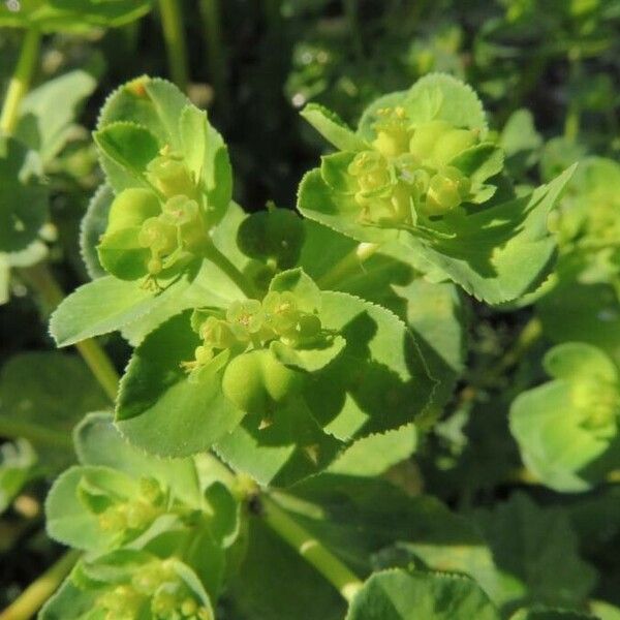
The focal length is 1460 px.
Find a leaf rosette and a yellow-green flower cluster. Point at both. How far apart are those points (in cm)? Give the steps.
Leaf rosette: at (275, 380), depth: about 7.3 cm
Yellow-green flower cluster: at (155, 222), depth: about 7.6 cm
Difference in the image plane: about 1.0 cm
Depth difference = 7.6 - 7.3 = 0.3 cm
Total distance = sqrt(difference in the image plane^2 + depth difference^2) = sqrt(1.0^2 + 0.3^2) = 1.0 cm
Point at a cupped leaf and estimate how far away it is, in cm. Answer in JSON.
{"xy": [498, 245], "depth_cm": 7.8}
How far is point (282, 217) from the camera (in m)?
0.08
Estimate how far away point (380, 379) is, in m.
0.08
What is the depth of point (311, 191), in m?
0.08
